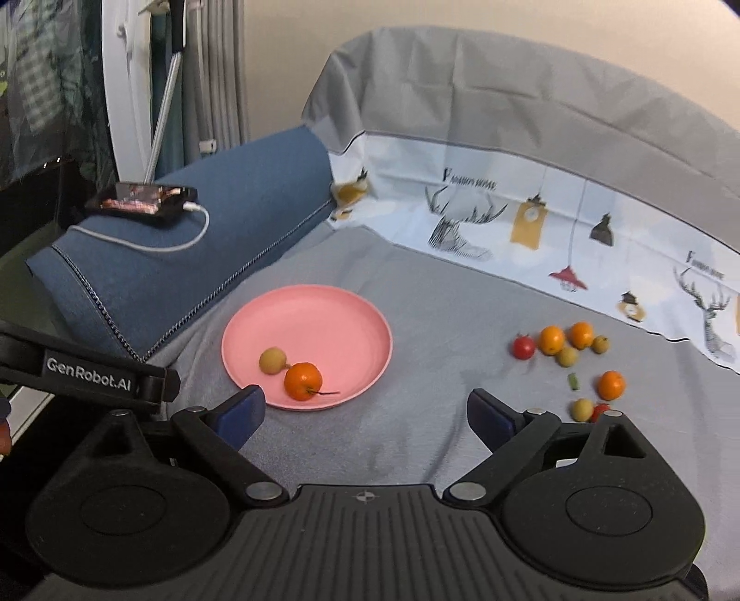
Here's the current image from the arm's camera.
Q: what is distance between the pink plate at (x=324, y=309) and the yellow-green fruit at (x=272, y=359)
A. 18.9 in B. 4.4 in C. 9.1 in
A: B.
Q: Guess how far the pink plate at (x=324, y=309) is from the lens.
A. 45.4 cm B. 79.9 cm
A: A.
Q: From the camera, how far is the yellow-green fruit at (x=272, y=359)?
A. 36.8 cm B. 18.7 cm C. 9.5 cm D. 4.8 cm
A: A.
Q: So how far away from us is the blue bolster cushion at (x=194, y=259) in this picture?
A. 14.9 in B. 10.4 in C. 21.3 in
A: A.
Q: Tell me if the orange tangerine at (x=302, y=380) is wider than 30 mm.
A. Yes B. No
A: A.
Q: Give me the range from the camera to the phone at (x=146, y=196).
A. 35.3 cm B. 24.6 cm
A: A.
